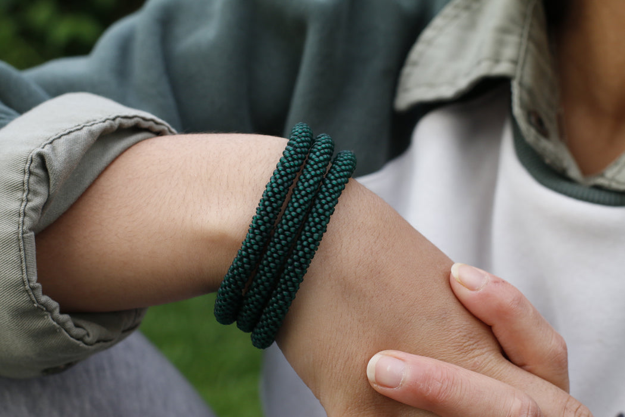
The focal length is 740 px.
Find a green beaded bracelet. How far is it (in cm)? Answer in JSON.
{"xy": [261, 224], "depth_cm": 21.8}
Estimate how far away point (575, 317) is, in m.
0.279
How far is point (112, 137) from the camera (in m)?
0.244
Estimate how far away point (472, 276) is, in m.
0.232
